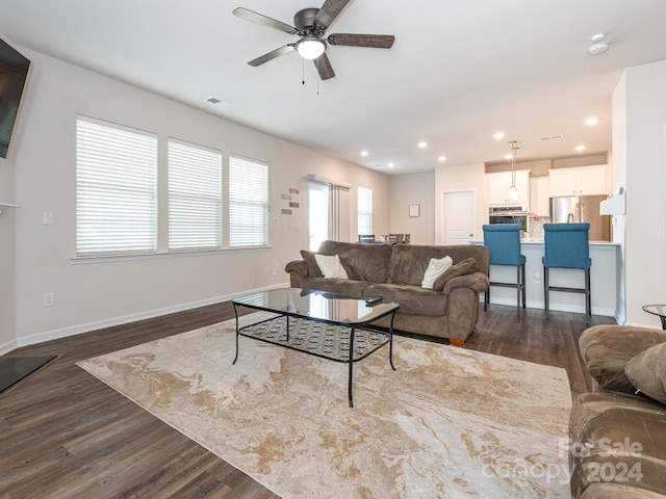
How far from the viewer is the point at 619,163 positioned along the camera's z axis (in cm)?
388

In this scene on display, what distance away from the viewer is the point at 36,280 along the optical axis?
3201mm

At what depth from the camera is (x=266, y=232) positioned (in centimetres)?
577

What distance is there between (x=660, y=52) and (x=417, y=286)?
10.8 feet

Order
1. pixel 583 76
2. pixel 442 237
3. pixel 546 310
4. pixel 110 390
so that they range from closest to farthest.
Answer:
pixel 110 390 < pixel 583 76 < pixel 546 310 < pixel 442 237

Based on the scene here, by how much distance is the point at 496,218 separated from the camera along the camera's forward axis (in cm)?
764

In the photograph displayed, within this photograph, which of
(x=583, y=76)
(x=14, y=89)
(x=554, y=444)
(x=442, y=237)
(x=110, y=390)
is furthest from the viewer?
(x=442, y=237)

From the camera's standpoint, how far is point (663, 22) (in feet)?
8.96

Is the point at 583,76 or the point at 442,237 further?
the point at 442,237

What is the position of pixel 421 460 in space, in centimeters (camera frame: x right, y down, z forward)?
(42, 99, 155)

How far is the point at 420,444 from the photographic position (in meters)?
1.67

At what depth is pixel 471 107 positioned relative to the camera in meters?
4.49

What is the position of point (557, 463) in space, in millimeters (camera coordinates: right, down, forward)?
(1037, 988, 1519)

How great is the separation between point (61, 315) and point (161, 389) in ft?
6.45

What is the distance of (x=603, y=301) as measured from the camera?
4.33 meters

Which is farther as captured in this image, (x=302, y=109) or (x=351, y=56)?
(x=302, y=109)

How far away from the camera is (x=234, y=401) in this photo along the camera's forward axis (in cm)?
210

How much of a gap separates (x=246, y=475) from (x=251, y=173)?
15.5ft

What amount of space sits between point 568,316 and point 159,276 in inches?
208

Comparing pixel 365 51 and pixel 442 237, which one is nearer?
pixel 365 51

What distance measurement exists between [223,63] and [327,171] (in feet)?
13.0

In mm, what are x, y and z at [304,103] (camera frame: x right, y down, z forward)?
(-382, -1952, 4387)

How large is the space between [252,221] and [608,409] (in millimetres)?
5085
